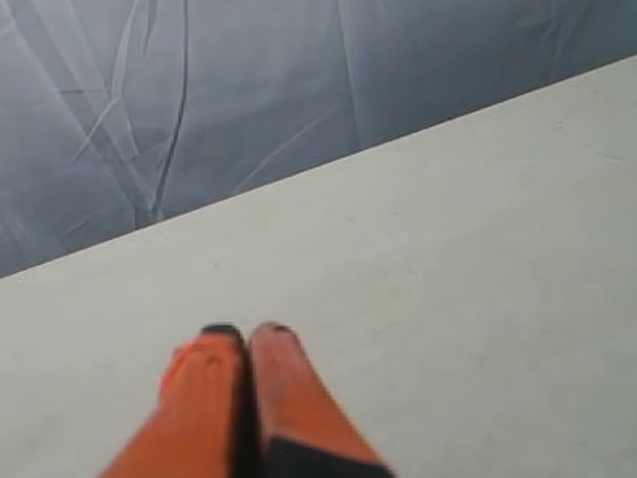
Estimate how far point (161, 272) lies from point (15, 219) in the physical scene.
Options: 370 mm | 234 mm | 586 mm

234 mm

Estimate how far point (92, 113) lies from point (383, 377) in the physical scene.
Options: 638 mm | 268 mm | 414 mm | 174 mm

414 mm

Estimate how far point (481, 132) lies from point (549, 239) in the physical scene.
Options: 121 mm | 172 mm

172 mm

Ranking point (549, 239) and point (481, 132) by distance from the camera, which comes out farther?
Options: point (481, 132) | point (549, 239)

point (481, 132)

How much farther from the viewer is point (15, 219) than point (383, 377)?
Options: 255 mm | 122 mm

255 mm

